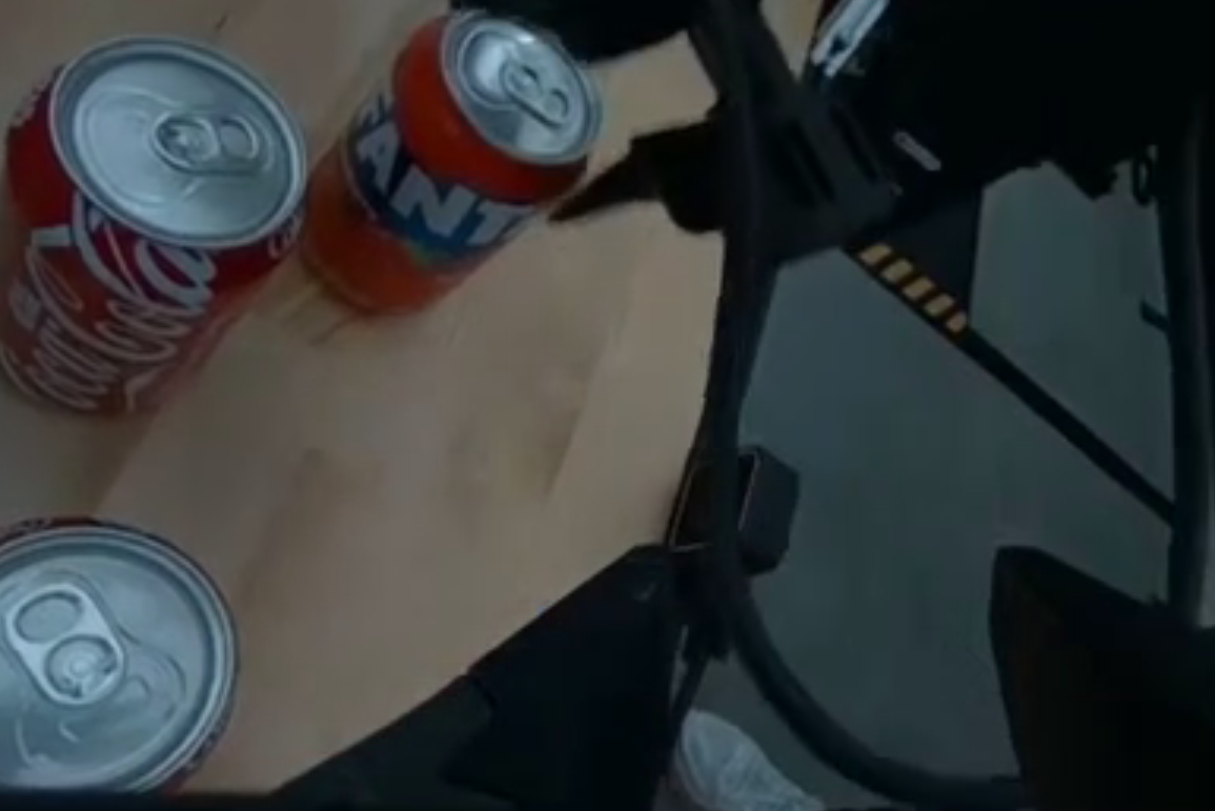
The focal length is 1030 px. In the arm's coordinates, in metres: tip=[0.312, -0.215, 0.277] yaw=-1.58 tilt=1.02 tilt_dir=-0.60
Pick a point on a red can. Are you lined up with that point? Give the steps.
Red can: at (462, 153)
Going straight down, the gripper lands at: (145, 786)
Gap right in the picture ≈ 0.016 m
Gap up in the picture ≈ 0.168 m
Picture right, in the arm's axes = (cos(yaw), sin(yaw)) = (cos(-1.58), sin(-1.58)) = (-0.009, -1.000)
Picture up, in the arm's axes = (-sin(yaw), cos(yaw)) = (1.000, -0.009)
Move = gap right * picture right + gap up * picture up = 0.016 * (-0.009, -1.000) + 0.168 * (1.000, -0.009) = (0.168, -0.018) m
Target = tip + move = (0.312, -0.215) + (0.168, -0.018) = (0.480, -0.233) m
Length of the move = sqrt(0.168^2 + (-0.018)^2) = 0.169 m
Lined up (within 0.02 m)? 0.169 >= 0.02, so no
